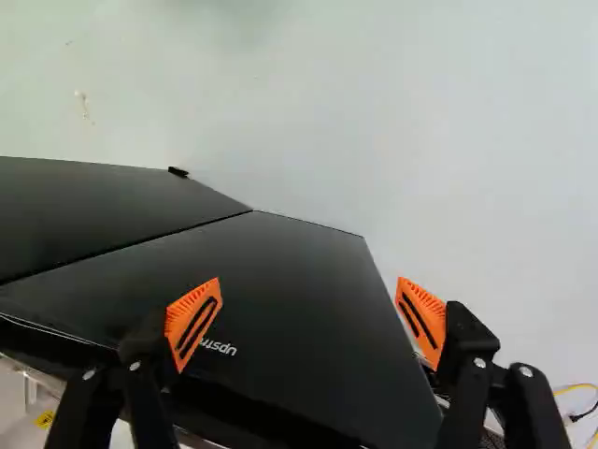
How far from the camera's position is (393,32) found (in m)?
0.757

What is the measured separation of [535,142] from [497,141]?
12.9cm

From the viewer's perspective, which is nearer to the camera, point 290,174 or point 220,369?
point 220,369

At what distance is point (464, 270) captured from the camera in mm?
882

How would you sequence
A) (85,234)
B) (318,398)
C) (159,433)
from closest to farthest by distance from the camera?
(159,433) → (318,398) → (85,234)

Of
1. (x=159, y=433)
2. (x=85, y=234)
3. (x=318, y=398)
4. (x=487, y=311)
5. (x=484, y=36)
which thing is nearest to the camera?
(x=159, y=433)

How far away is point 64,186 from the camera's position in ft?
1.473

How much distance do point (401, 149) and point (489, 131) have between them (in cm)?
29.9

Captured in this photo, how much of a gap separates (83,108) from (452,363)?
1561 millimetres

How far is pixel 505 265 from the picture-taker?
0.854m

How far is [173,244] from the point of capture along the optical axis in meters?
0.413

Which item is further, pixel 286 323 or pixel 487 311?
pixel 487 311

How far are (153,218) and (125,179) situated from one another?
0.853 ft

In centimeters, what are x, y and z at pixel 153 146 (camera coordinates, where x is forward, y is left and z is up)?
(97.7, 68.2, 38.9)

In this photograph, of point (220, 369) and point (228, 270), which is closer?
point (220, 369)

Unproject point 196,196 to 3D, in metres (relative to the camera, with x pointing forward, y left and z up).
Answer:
(0.773, 0.386, 0.130)

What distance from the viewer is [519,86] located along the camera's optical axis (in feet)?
2.410

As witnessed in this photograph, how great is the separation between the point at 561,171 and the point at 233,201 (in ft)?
4.018

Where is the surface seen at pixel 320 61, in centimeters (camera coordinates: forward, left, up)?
(80.9, -4.7, 63.4)

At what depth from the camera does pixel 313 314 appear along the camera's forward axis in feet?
0.955

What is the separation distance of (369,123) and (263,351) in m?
0.852

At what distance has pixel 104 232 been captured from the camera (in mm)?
370

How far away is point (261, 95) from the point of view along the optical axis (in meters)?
0.866
